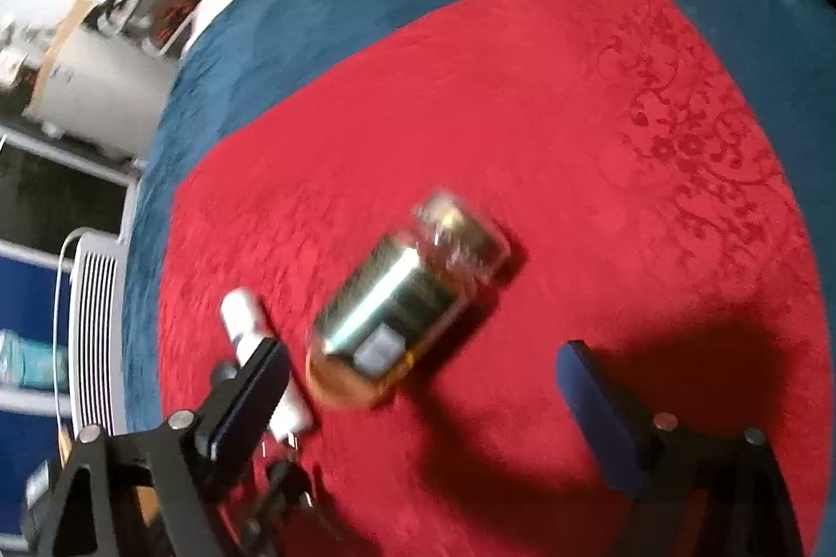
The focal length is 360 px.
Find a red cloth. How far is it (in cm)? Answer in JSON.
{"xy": [562, 98], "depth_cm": 15.5}
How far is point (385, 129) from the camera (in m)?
0.201
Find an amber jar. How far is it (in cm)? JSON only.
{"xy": [431, 266], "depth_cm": 12.9}
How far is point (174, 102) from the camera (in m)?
0.451
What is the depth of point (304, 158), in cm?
22.8
